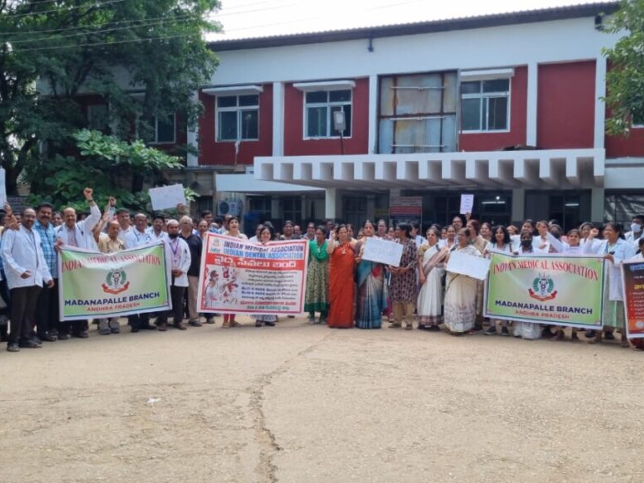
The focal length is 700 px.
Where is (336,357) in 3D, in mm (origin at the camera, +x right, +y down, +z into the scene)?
(165, 1295, 7861)

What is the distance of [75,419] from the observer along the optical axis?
5.42 meters

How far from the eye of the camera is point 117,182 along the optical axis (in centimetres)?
2190

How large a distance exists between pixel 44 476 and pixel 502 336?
692 cm

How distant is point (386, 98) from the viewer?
20.7m

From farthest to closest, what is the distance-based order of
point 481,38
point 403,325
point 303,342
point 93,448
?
point 481,38
point 403,325
point 303,342
point 93,448

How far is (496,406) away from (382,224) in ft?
17.4

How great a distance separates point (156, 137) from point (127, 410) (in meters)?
19.0

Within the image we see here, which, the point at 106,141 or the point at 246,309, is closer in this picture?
the point at 246,309

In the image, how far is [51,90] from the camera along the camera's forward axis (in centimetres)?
2272

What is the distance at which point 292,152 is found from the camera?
21982 millimetres

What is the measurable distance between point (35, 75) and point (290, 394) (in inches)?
664

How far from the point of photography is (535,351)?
8456mm

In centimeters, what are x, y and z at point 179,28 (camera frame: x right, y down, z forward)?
(-401, -600, 2004)

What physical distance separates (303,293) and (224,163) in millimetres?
13173

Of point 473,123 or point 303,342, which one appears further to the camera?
point 473,123

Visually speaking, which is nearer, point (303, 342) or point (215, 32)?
point (303, 342)

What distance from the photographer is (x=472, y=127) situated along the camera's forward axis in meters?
19.8

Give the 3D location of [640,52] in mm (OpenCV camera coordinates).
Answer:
(5734, -3410, 12433)

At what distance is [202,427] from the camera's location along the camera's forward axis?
520 cm

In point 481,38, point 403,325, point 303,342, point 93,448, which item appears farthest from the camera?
point 481,38

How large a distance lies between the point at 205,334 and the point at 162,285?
102cm

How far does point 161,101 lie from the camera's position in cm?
2143
